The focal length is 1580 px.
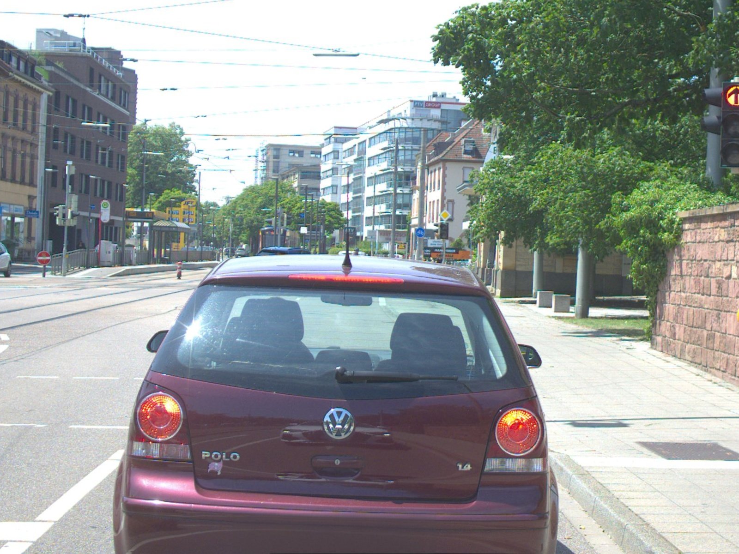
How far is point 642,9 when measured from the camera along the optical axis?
80.2ft

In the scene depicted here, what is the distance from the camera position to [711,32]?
2670cm

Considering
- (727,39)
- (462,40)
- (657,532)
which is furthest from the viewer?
(462,40)

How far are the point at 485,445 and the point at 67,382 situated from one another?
465 inches

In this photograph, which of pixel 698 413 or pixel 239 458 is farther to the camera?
pixel 698 413

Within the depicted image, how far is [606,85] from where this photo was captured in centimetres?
2979

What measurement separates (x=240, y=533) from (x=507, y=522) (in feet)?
2.96

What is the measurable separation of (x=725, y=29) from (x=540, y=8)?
373 cm

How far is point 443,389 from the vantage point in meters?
5.92

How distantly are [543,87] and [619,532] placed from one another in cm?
2185

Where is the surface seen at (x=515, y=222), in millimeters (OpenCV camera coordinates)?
(4869, -1790, 52575)

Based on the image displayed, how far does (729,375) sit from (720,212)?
207 cm

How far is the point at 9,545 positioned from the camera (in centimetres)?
778

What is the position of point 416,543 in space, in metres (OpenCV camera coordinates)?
(0.16, 0.89, 5.35)

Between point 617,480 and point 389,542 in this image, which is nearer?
point 389,542

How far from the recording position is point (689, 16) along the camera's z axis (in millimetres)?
26262

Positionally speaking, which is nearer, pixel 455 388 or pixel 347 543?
pixel 347 543

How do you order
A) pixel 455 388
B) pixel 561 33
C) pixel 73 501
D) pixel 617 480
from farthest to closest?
1. pixel 561 33
2. pixel 617 480
3. pixel 73 501
4. pixel 455 388

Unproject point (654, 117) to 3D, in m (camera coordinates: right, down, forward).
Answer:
(6.01, -3.34, 33.37)

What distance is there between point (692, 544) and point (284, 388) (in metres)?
3.10

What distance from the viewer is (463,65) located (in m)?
28.7

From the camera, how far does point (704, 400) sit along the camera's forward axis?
16.8 m

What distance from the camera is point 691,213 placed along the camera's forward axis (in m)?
21.8
